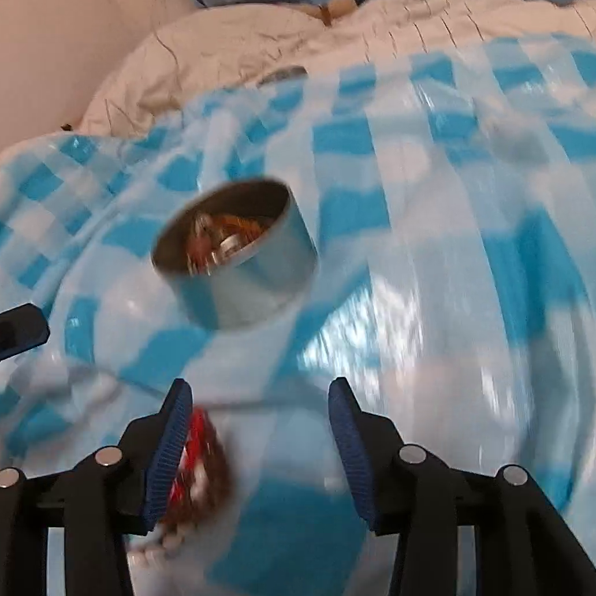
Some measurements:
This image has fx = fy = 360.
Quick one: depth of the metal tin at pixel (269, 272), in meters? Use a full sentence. The metal tin at pixel (269, 272) has a depth from the camera of 0.193 meters.
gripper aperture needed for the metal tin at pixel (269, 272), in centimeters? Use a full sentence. The width across the metal tin at pixel (269, 272) works out to 8.6 centimeters.
